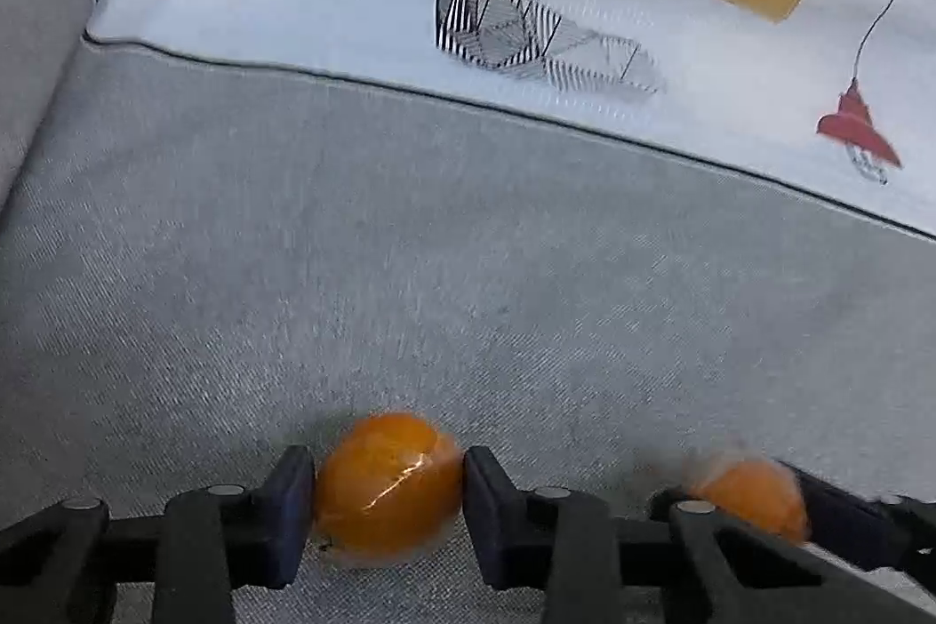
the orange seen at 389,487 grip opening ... 3.0 cm
